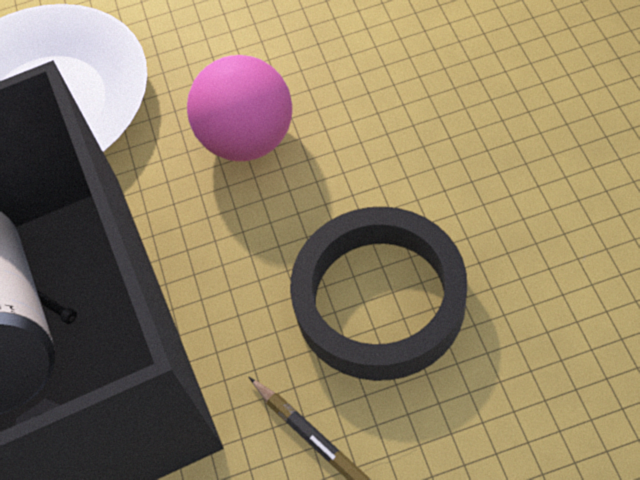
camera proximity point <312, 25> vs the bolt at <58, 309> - the bolt at <58, 309>
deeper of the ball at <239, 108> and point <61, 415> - the ball at <239, 108>
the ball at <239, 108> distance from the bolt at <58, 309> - 16.2 cm
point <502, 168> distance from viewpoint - 57.3 cm
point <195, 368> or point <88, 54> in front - point <195, 368>
